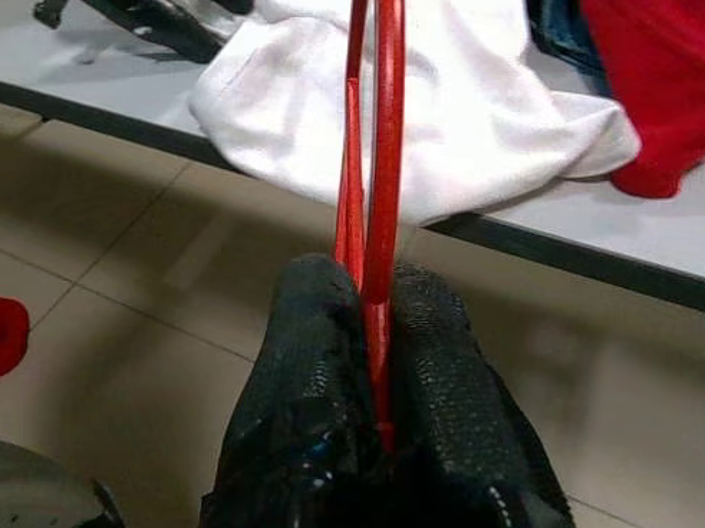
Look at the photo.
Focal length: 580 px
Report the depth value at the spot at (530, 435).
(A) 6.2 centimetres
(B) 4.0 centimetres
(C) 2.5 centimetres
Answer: A
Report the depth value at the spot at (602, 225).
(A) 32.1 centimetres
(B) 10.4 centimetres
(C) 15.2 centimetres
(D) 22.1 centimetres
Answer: D
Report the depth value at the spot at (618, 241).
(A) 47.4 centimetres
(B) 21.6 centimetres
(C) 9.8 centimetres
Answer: B
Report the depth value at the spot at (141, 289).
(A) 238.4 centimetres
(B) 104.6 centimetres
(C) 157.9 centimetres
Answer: B
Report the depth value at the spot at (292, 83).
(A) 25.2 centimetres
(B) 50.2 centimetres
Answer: A
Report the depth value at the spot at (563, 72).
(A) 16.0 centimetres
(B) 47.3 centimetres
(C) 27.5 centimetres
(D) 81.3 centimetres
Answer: C
